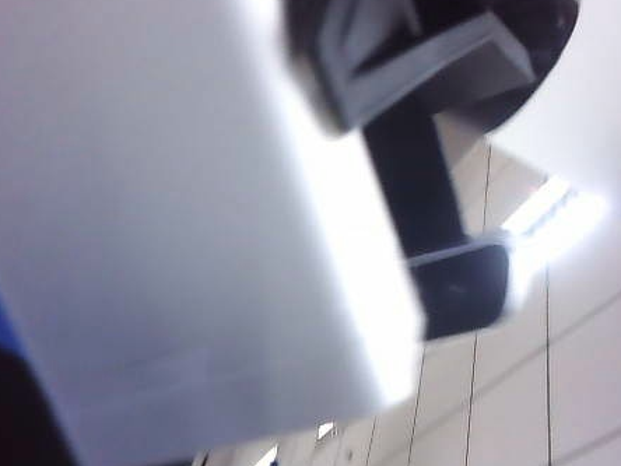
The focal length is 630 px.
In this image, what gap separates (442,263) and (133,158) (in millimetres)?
114

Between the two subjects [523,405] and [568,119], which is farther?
[523,405]

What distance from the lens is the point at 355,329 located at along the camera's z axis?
0.07m

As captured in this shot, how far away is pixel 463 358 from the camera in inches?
113.26

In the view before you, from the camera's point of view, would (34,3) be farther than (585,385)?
No

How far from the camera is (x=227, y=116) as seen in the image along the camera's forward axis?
6.7cm

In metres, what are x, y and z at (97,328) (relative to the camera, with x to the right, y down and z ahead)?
(-0.025, 0.011, 0.076)

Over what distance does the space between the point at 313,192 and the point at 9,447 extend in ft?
1.33

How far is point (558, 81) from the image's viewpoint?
150.5 cm

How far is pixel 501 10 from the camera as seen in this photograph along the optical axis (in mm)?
131

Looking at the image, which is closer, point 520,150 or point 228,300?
point 228,300

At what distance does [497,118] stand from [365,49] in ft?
0.44

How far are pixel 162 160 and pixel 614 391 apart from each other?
216.1cm

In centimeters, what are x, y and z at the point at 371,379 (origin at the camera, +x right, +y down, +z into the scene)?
(0.7, 1.7, 7.1)

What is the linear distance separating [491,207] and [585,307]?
3.976ft

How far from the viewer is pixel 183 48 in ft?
0.22

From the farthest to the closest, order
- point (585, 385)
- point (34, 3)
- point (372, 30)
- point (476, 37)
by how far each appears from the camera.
point (585, 385), point (476, 37), point (372, 30), point (34, 3)

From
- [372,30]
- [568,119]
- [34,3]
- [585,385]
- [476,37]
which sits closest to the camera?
[34,3]

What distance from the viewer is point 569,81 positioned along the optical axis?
1496mm

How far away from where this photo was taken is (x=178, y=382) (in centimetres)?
7.5

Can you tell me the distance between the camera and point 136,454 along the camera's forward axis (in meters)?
0.08

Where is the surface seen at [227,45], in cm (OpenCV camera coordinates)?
(-0.8, -1.9, 6.6)

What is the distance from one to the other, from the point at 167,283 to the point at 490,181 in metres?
3.69
